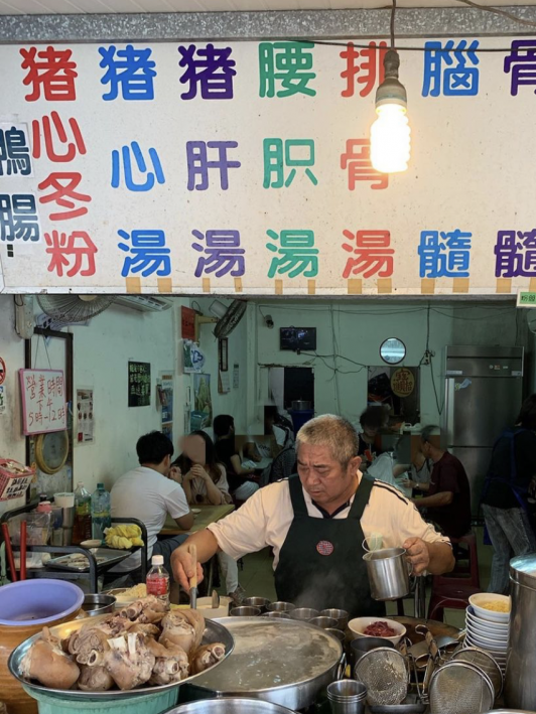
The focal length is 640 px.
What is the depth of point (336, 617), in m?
2.282
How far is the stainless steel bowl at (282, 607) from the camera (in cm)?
236.7
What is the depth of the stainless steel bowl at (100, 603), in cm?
238.9
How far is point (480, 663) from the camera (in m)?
1.845
